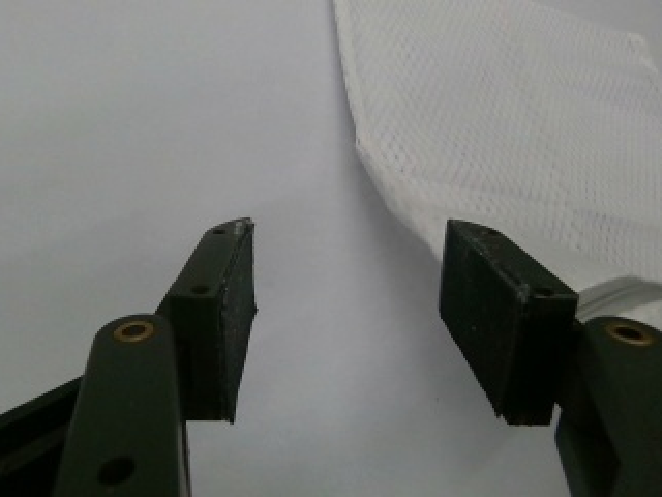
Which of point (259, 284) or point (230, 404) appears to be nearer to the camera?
point (230, 404)

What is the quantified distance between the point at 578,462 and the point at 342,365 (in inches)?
4.24

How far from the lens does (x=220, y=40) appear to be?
0.23 metres

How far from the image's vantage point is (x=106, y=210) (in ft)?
0.54

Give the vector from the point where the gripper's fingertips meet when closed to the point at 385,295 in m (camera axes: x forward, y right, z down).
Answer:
(0.079, 0.020, 0.013)

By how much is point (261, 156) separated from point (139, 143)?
0.173 ft

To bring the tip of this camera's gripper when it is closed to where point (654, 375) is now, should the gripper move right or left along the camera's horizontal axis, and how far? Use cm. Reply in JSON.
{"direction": "right", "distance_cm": 4.0}

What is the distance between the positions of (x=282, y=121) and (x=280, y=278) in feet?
0.27

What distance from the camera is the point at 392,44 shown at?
0.28m

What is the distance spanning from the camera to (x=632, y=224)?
0.28 meters

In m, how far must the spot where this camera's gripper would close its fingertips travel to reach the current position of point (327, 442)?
0.07

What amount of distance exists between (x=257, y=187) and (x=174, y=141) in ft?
0.13

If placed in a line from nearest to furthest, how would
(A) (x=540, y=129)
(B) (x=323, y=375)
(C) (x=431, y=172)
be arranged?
(B) (x=323, y=375)
(C) (x=431, y=172)
(A) (x=540, y=129)

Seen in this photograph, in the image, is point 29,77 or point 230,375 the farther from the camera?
point 29,77

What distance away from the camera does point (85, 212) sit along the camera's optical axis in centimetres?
16.2

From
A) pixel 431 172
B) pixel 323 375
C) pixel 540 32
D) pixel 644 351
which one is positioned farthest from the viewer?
pixel 540 32

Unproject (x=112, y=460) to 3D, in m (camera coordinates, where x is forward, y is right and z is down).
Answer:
(0.049, -0.025, 0.024)

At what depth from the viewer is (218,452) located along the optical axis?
0.14m

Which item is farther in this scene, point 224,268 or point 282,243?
point 282,243

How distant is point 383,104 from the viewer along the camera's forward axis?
0.25 meters

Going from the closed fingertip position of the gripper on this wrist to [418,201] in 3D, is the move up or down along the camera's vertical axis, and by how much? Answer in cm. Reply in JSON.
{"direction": "up", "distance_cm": 2.9}

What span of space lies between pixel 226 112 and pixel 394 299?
115mm

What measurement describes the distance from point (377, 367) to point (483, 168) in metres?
0.14

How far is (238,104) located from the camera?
212 millimetres

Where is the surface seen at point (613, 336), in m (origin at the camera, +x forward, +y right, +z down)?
(0.071, 0.043, 0.013)

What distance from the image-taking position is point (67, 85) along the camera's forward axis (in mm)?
182

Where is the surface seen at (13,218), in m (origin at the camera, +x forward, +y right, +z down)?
(0.151, -0.113, -0.011)
